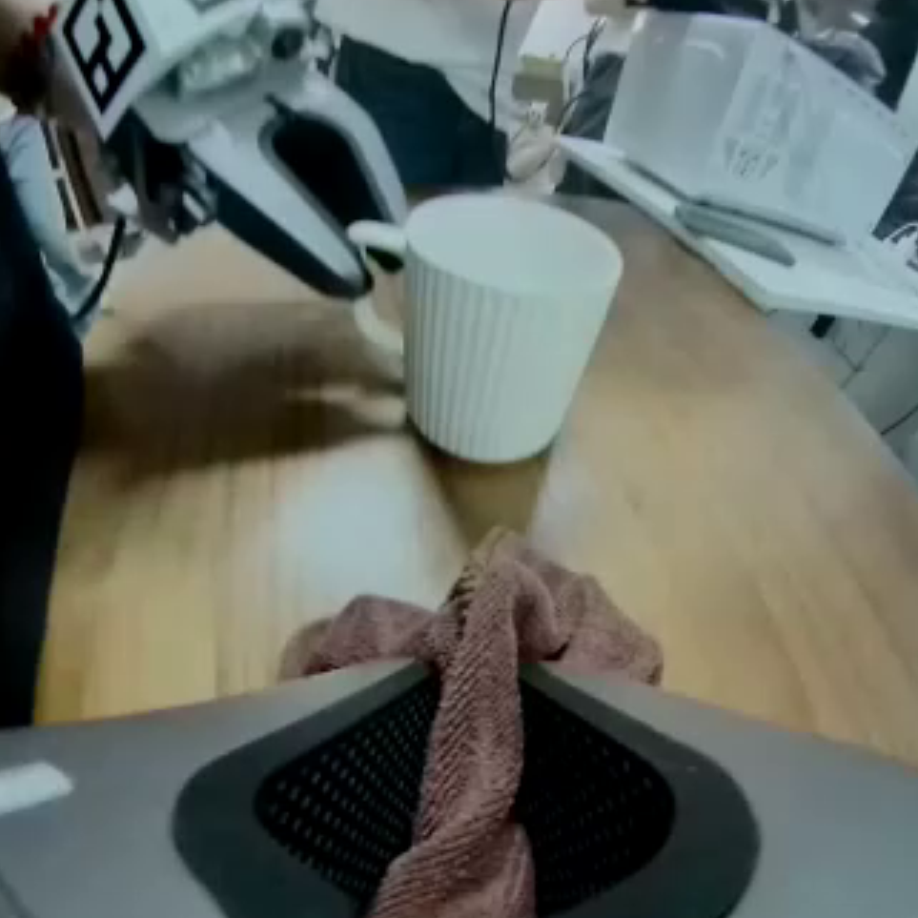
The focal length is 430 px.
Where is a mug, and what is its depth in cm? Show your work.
Position in the image: (479, 398)
Endpoints: (486, 195), (486, 461)
Apparent size = 461 - 195 = 266 px
Actual size ≈ 12.4 cm
Distance = focal length * actual size / apparent size = 430 * 12.4 / 266 = 20.0 cm
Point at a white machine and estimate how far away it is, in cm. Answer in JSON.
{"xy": [261, 115], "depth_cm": 15.5}
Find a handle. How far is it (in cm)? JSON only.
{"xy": [370, 235], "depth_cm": 18.8}
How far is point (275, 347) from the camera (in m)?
0.254
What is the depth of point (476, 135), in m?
0.559
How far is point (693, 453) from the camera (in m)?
0.243
